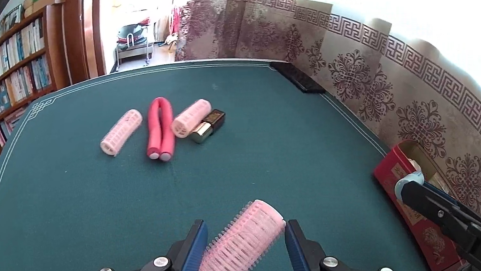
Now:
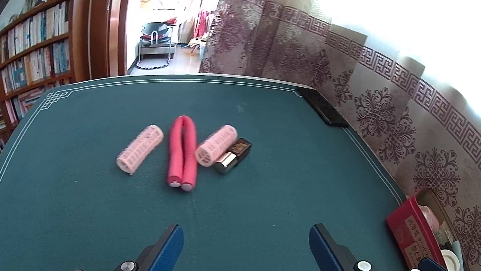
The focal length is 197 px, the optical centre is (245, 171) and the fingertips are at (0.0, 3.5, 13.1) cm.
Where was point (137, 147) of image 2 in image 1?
[118, 130]
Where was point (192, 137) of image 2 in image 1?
[168, 114]
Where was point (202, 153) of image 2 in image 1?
[179, 126]
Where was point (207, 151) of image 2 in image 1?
[183, 123]
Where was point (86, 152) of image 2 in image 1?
[73, 145]
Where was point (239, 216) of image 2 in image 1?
[218, 177]
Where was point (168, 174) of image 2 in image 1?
[148, 147]
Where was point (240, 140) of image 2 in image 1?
[214, 111]
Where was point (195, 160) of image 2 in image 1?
[172, 133]
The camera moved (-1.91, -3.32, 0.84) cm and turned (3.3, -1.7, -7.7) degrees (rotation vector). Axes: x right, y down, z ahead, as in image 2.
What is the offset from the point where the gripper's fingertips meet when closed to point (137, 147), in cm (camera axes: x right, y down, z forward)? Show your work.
Match in image 1: (118, 130)
Lens distortion: too large to triangulate
Depth by eye: about 20.9 cm
Right of the camera: about -13.0 cm
Down from the camera: about -2.8 cm
From the fingertips = (right, down, depth) - fingertips = (-13.0, -2.8, 20.9) - (0.0, 3.5, 13.1) = (-13.0, -6.3, 7.8) cm
Would the fingertips close on that exact spot? no
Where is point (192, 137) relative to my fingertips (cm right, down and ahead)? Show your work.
Match in image 1: (168, 114)
Lens distortion: too large to triangulate
Depth by eye: about 25.2 cm
Right of the camera: about -7.1 cm
Down from the camera: about -4.5 cm
From the fingertips = (right, down, depth) - fingertips = (-7.1, -4.5, 25.2) - (0.0, 3.5, 13.1) = (-7.1, -8.0, 12.1) cm
Would the fingertips close on that exact spot? no
